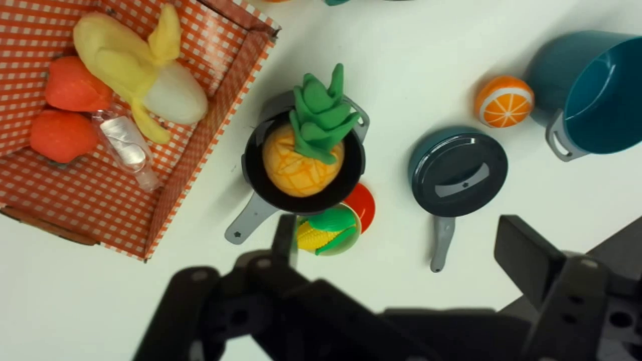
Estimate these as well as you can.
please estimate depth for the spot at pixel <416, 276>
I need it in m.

0.549 metres

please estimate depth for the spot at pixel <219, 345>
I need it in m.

0.109 metres

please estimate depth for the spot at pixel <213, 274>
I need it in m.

0.110 metres

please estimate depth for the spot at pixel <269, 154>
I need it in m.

0.342 metres

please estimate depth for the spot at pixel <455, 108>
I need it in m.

0.423 metres

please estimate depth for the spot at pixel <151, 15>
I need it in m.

0.346 metres

